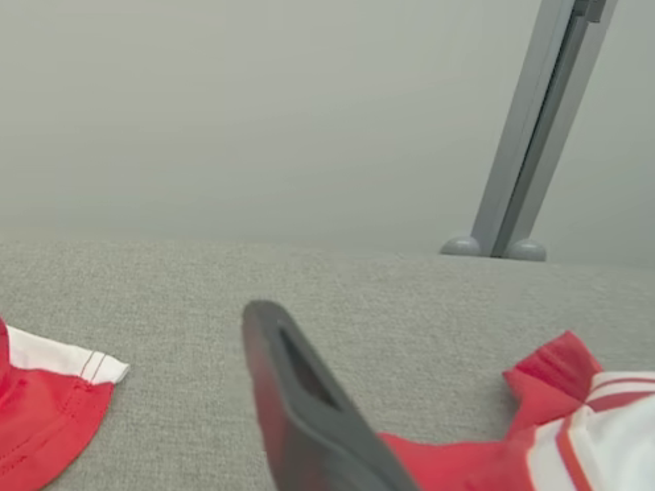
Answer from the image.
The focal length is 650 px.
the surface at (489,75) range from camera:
68.1 cm
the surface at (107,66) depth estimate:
62.6 cm
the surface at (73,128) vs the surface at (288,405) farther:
the surface at (73,128)
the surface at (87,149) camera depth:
66.4 cm
